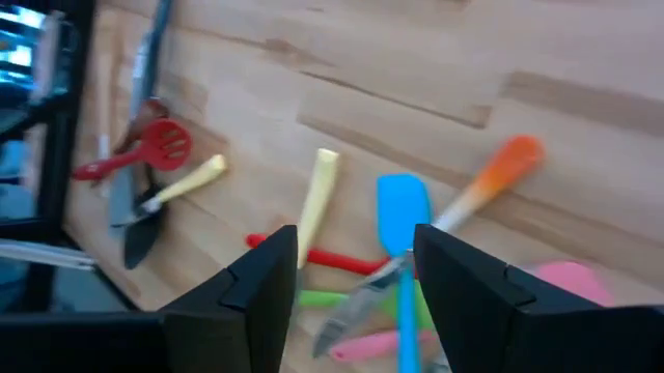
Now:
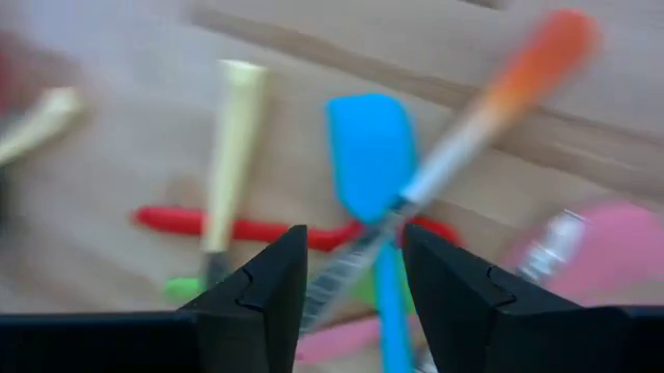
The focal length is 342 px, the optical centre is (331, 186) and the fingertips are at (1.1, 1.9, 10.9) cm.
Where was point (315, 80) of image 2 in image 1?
[371, 163]
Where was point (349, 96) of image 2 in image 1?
[391, 175]
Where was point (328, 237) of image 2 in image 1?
[368, 266]
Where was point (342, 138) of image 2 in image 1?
[384, 200]
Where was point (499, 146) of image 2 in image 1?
[485, 214]
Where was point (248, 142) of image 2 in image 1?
[325, 198]
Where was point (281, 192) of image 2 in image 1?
[342, 233]
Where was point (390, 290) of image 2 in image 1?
[407, 310]
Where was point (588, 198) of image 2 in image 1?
[550, 257]
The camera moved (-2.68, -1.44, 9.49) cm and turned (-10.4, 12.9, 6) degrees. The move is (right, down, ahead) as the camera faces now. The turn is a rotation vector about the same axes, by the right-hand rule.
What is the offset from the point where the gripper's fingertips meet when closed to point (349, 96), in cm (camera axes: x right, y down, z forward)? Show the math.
Same point in image 1: (391, 175)
Lens distortion: small
Corrected for the turn = (391, 175) rotated by (10.4, -12.9, -6) degrees = (309, 110)
Parallax in x = 309 − 349 = -40 px
Pixels from centre = 309 − 331 = -22 px
Depth = (focal length × move right − pixels from centre × move ahead) ÷ parallax = (342 × (-2.68) − (-22) × 9.49) ÷ (-40) = (-916.56 − (-208.78)) ÷ (-40) = -707.78 ÷ (-40) = 17.7 cm
Right of the camera = (x − centre x) × depth ÷ focal length = (349 − 331) × 17.7 ÷ 342 = 0.9 cm
Down from the camera = (y − centre y) × depth ÷ focal length = (96 − 186) × 17.7 ÷ 342 = -4.7 cm
Offset = (right, down, depth) − fingertips = (0.9, -4.7, 17.7) − (1.1, 1.9, 10.9) = (-0.2, -6.6, 6.8) cm
Would closing now pinch that exact spot? no
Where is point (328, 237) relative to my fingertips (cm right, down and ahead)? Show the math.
Same point in image 1: (368, 266)
Lens distortion: small
Corrected for the turn = (368, 266) rotated by (10.4, -12.9, -6) degrees = (295, 202)
Parallax in y = 202 − 237 = -35 px
Pixels from centre = 202 − 186 = 16 px
Depth = (focal length × move down − pixels from centre × move ahead) ÷ parallax = (342 × (-1.44) − 16 × 9.49) ÷ (-35) = (-492.48 − 151.84) ÷ (-35) = -644.32 ÷ (-35) = 18.4 cm
Right of the camera = (x − centre x) × depth ÷ focal length = (328 − 331) × 18.4 ÷ 342 = -0.2 cm
Down from the camera = (y − centre y) × depth ÷ focal length = (237 − 186) × 18.4 ÷ 342 = 2.7 cm
Offset = (right, down, depth) − fingertips = (-0.2, 2.7, 18.4) − (1.1, 1.9, 10.9) = (-1.3, 0.8, 7.5) cm
Would closing now pinch that exact spot? no
